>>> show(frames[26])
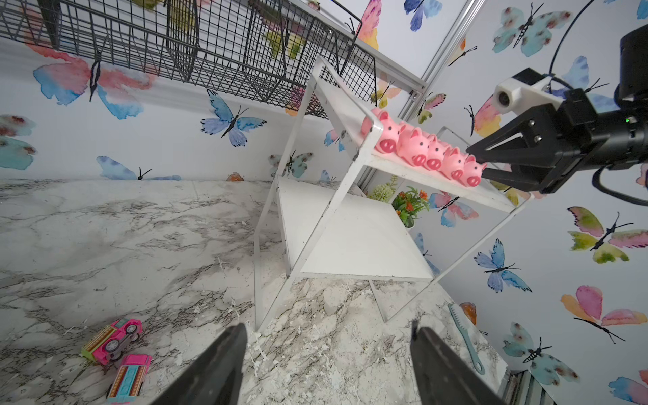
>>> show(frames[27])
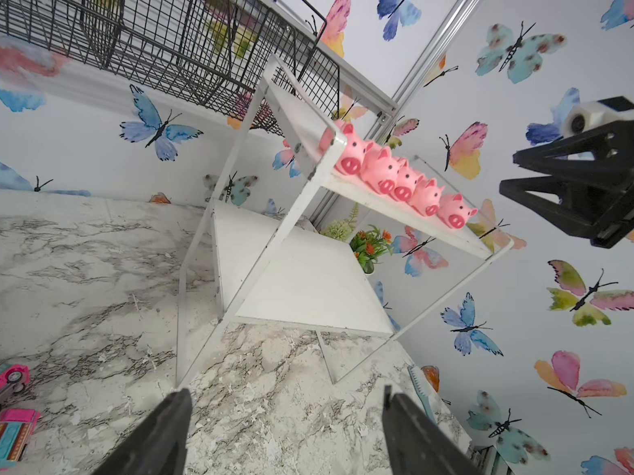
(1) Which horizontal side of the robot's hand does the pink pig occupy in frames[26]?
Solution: right
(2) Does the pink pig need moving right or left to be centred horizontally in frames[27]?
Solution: left
